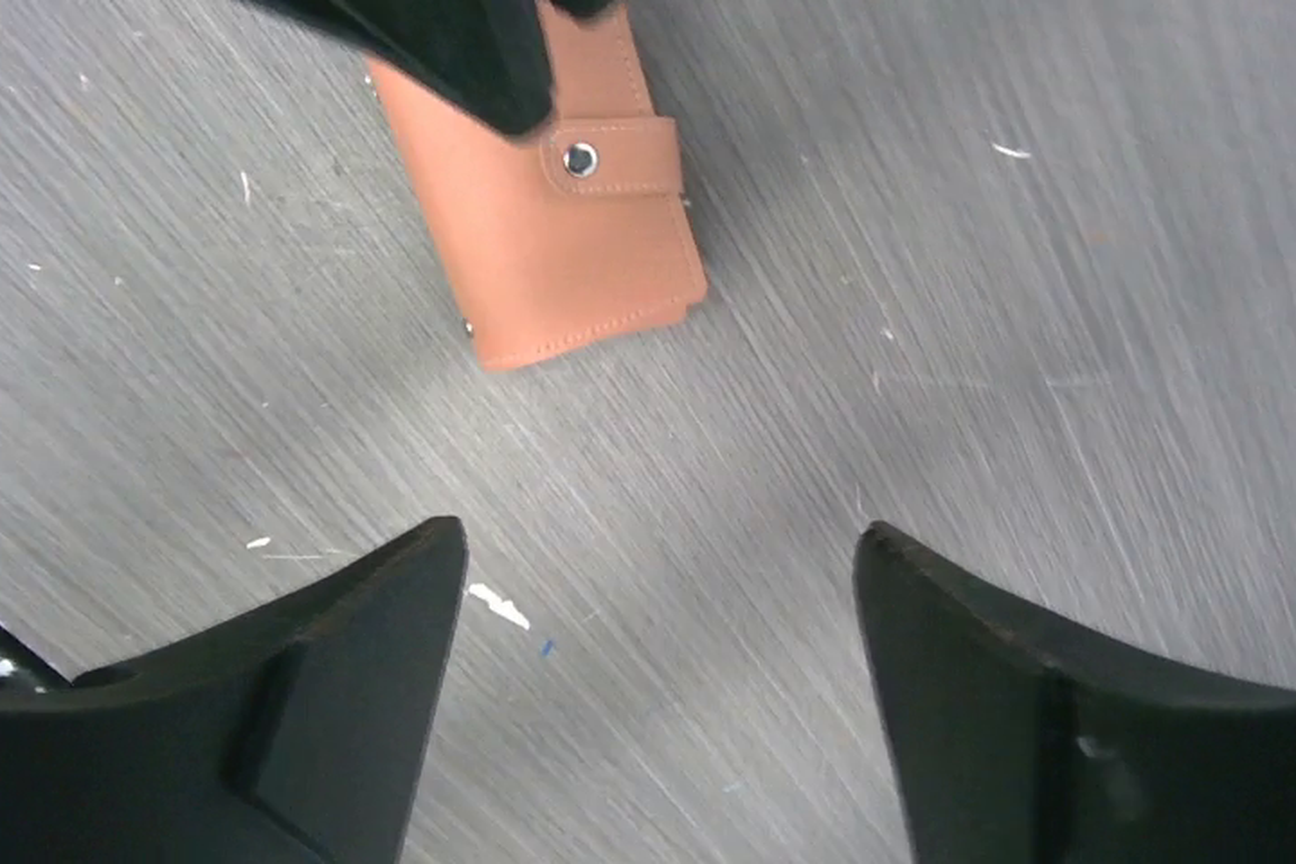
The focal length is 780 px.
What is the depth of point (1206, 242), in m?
0.283
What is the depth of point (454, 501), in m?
0.286
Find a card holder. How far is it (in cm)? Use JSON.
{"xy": [553, 206], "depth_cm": 23.0}
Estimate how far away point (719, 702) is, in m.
0.335
